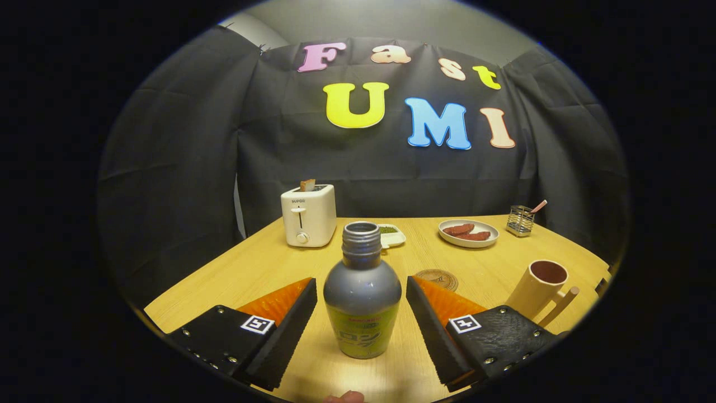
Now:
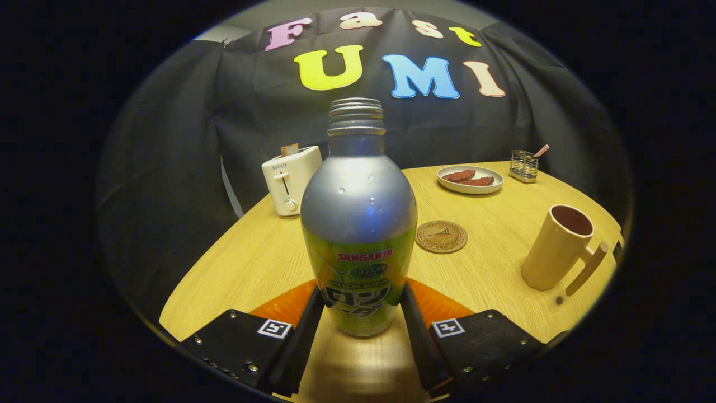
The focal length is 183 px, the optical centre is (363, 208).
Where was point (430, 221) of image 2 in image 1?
[427, 269]
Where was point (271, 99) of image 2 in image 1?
[296, 128]
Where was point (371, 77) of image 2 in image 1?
[392, 120]
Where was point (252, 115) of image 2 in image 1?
[275, 139]
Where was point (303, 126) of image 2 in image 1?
[321, 160]
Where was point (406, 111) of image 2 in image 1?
[419, 160]
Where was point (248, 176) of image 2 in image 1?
[260, 197]
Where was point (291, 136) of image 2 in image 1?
[308, 168]
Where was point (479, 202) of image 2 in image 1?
[473, 255]
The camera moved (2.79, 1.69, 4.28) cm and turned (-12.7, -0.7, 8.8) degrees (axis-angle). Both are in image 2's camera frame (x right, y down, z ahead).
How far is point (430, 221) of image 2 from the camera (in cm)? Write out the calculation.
Same point in image 1: (427, 269)
Lens distortion: too large to triangulate
Estimated depth ≈ 33.3 cm
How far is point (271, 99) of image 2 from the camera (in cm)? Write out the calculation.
Same point in image 1: (296, 128)
Lens distortion: too large to triangulate
Estimated depth ≈ 58.7 cm
